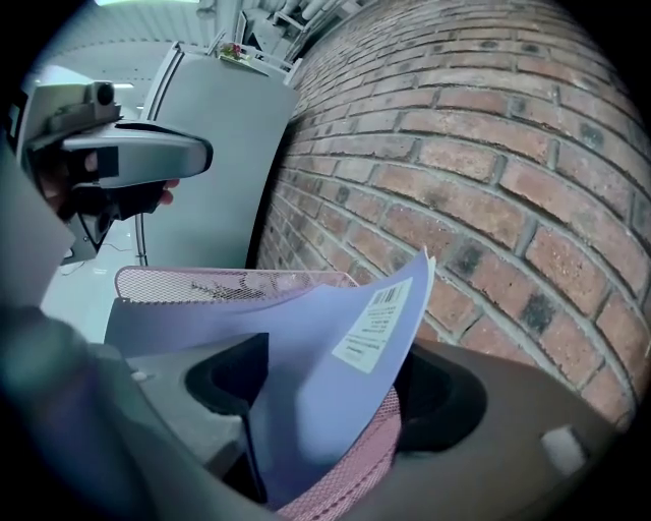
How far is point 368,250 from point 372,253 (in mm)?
10

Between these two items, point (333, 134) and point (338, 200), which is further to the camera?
point (333, 134)

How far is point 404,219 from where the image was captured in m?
0.21

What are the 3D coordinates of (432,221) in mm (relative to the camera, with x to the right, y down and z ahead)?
(142, -52, 180)

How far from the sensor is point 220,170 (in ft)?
1.54

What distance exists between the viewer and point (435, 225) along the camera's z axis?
6.96 inches

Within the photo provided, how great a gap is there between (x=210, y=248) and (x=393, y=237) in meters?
0.74

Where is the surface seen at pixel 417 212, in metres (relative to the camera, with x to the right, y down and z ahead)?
(0.130, -0.069, 0.197)

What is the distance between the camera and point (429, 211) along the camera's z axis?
0.18 metres

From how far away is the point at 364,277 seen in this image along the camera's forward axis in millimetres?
266

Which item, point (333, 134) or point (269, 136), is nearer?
point (333, 134)

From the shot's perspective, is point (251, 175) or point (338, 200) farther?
point (251, 175)

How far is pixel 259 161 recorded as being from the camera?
53.1 centimetres

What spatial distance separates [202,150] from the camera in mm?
71

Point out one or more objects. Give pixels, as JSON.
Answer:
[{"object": "thin purple notebook", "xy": [316, 337]}, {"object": "pink wire-mesh desk organizer", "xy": [204, 288]}]

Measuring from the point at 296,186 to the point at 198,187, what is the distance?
1.260 feet

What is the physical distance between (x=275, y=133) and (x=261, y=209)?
0.41 m

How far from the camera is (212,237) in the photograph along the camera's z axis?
0.59m
